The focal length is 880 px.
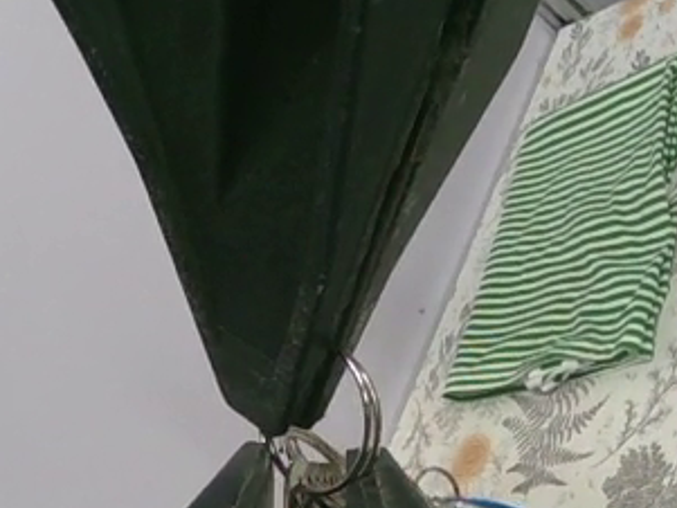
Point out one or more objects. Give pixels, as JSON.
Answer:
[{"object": "silver ring", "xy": [372, 430]}]

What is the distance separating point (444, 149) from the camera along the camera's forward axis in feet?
0.412

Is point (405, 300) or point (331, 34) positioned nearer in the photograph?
point (331, 34)

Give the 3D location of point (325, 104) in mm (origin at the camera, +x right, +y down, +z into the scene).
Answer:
(-2, -19, 114)

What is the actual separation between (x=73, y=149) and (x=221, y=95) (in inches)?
23.52

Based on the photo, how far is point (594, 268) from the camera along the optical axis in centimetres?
65.0

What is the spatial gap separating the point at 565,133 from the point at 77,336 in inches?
17.54

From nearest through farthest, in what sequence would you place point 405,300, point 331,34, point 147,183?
point 331,34 < point 147,183 < point 405,300

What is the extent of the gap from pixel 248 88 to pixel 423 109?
0.078 feet

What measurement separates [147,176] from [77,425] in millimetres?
572

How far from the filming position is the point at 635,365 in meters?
0.581

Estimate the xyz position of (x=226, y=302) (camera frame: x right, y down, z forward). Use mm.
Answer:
(-17, 7, 129)

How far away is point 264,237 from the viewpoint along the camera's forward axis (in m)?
0.124

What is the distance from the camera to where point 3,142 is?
657mm

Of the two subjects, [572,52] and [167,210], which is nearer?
[167,210]

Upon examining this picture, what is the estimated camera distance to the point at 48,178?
0.671m

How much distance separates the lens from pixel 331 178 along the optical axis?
0.113m

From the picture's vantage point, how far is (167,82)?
0.420 ft
